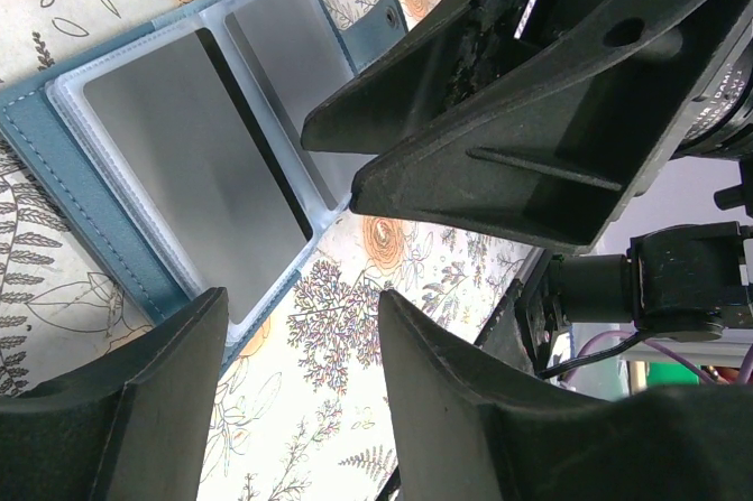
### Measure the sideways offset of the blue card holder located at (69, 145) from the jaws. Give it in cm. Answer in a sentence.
Lining my fingers up with the blue card holder takes a sideways move of 6.1 centimeters left.

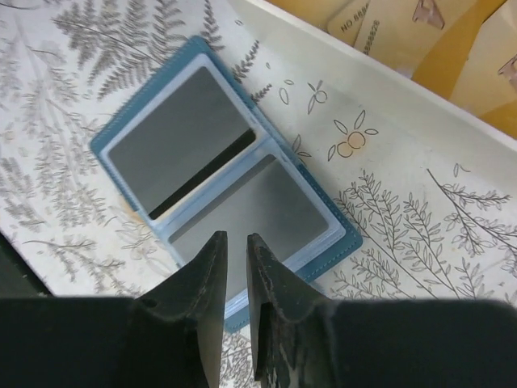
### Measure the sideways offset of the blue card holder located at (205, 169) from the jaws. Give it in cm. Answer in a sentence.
Lining my fingers up with the blue card holder takes a sideways move of 1.9 centimeters left.

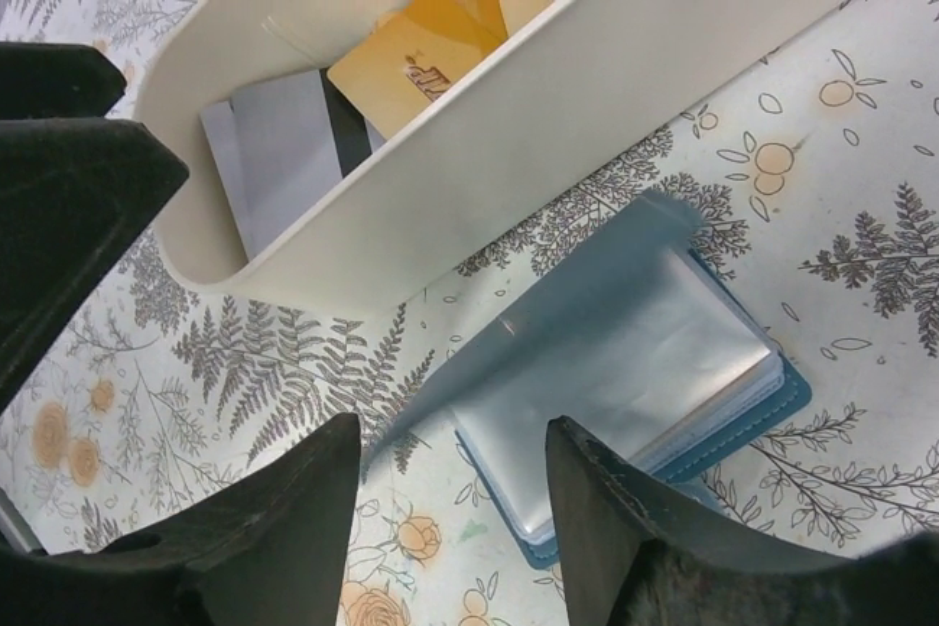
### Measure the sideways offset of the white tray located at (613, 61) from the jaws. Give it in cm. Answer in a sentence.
Lining my fingers up with the white tray takes a sideways move of 4.2 centimeters right.

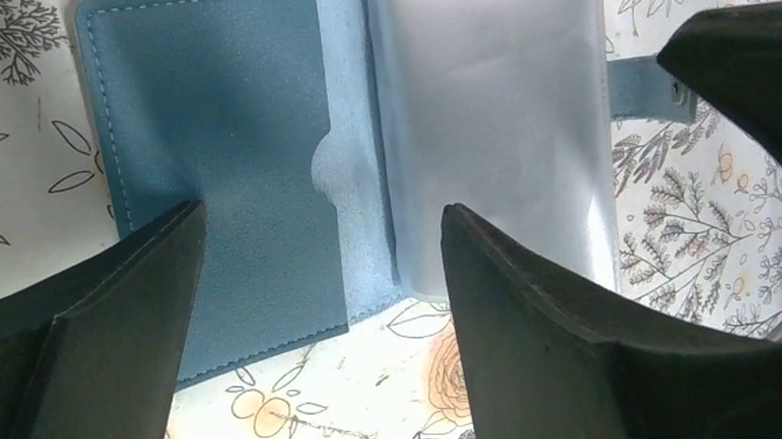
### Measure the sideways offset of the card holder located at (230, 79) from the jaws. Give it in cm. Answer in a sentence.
Lining my fingers up with the card holder located at (230, 79) takes a sideways move of 2.4 centimeters left.

